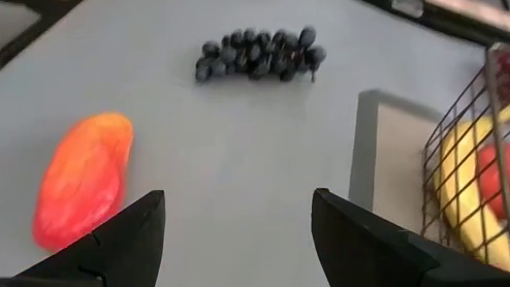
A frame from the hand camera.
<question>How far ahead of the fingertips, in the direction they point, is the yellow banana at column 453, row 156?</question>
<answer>18.4 cm</answer>
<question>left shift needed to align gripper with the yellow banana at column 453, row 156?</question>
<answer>no</answer>
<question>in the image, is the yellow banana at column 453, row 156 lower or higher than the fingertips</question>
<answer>higher</answer>
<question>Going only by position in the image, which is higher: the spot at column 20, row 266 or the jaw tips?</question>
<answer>the jaw tips</answer>
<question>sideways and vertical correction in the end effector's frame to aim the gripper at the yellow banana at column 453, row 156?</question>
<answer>right: 20.5 cm and down: 5.6 cm</answer>
